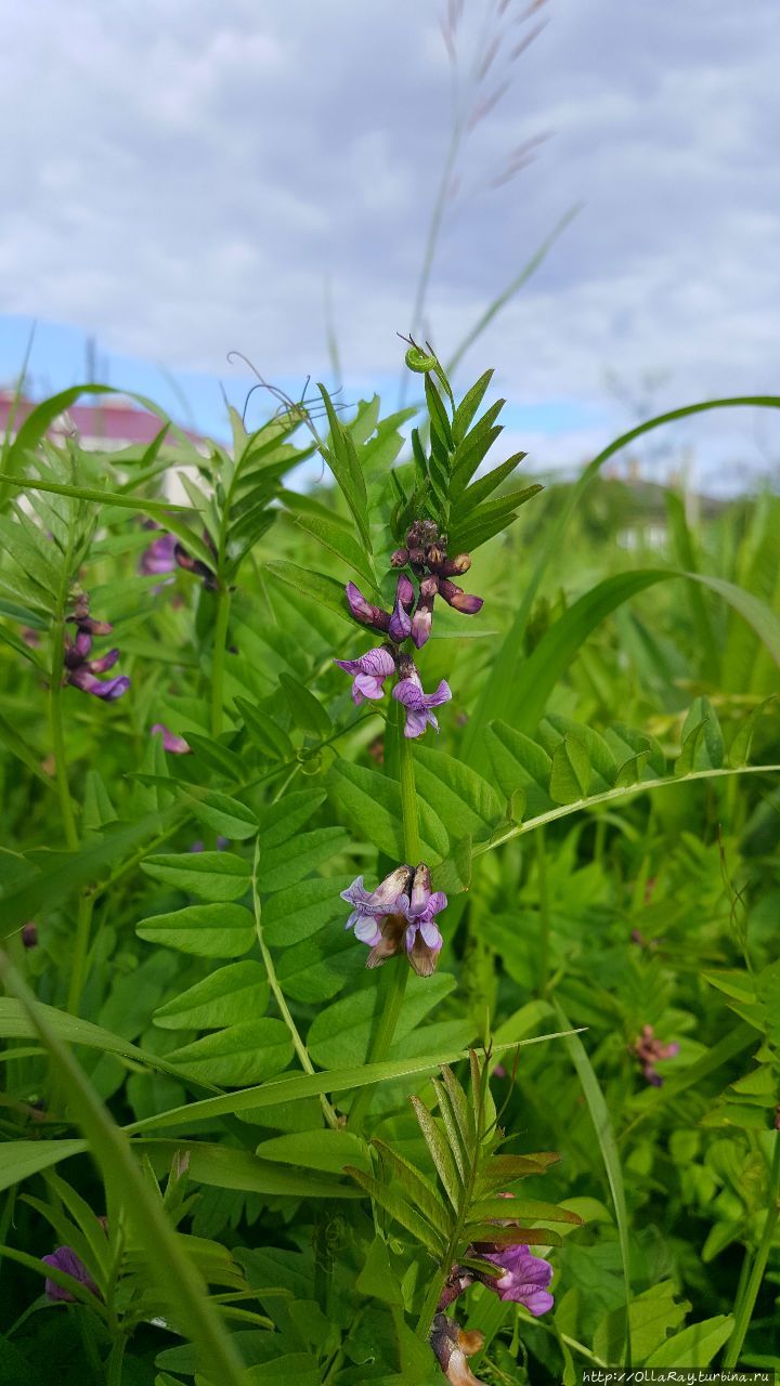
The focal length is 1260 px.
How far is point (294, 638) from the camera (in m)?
0.255
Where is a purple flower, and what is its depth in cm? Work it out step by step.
Position in the image: (399, 918)
Edges: (361, 876), (433, 970)
Span in the image = sqrt((433 - 361)**2 + (970 - 876)**2) = 118 px
Real span ~ 1.6 cm
Distance from the camera = focal length * real span / span in the image = 1260 * 1.6 / 118 = 17.1 cm
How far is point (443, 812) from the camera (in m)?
0.189
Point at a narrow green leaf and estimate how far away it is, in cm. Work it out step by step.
Position in the image: (607, 1153)
Edges: (557, 1001), (628, 1364)
Span in the image = sqrt((628 - 557)**2 + (1364 - 1001)**2) = 370 px
Real span ~ 5.9 cm
Distance from the camera = focal length * real span / span in the image = 1260 * 5.9 / 370 = 20.1 cm
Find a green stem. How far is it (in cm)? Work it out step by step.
Position in the image: (395, 964)
Edges: (356, 1129), (410, 742)
Span in the image = sqrt((410 - 356)**2 + (1129 - 742)**2) = 391 px
Real span ~ 5.3 cm
Distance from the camera = focal length * real span / span in the image = 1260 * 5.3 / 391 = 17.1 cm
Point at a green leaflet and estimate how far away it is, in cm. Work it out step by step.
Position in the image: (242, 1168)
Edges: (133, 1147), (353, 1197)
Span in the image = sqrt((353 - 133)**2 + (1197 - 1147)**2) = 226 px
Real span ~ 3.0 cm
Distance from the camera = focal length * real span / span in the image = 1260 * 3.0 / 226 = 16.7 cm
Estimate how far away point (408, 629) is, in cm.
16.7
